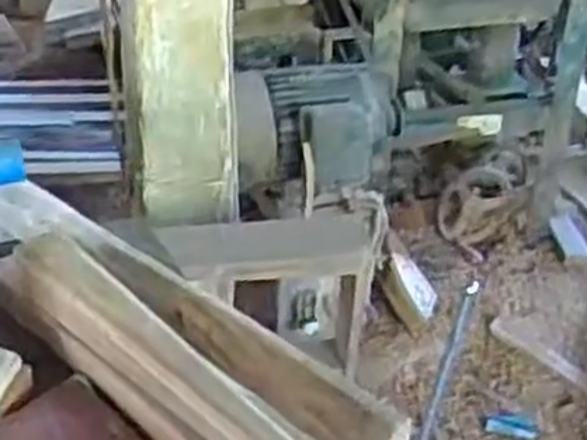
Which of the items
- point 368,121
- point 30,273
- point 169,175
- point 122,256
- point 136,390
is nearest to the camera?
point 136,390

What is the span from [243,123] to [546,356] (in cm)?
90.7

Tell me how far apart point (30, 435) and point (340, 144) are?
3.766ft

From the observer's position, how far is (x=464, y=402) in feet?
6.685

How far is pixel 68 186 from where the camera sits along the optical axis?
255.6 centimetres

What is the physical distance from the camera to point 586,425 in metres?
1.997

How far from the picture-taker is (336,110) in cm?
173.1

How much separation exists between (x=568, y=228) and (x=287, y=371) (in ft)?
6.249

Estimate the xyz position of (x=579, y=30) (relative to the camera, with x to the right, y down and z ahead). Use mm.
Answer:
(643, -426, 2220)

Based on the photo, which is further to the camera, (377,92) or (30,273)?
(377,92)

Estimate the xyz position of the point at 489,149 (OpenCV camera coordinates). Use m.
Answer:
(0.489, -0.174, 2.441)

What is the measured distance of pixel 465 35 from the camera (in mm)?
2444

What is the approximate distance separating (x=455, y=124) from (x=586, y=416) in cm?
70.4

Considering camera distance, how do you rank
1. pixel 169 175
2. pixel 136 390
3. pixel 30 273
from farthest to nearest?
pixel 169 175 > pixel 30 273 > pixel 136 390

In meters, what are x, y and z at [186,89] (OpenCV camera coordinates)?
(-0.161, -0.194, 1.445)

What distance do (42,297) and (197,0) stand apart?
2.400ft

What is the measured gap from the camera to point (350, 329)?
1558 millimetres

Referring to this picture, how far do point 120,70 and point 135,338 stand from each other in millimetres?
895

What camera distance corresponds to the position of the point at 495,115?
7.233 ft

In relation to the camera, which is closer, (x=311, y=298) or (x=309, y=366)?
(x=309, y=366)

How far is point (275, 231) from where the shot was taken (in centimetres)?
183.6

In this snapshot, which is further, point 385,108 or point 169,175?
point 385,108

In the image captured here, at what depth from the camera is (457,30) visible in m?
2.437
